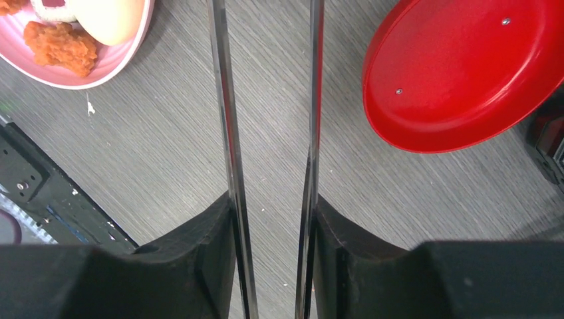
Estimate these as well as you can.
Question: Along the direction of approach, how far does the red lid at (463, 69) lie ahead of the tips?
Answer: approx. 79 millimeters

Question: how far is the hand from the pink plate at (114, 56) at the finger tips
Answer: approx. 194 millimeters

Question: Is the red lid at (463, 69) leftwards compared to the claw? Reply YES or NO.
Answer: NO

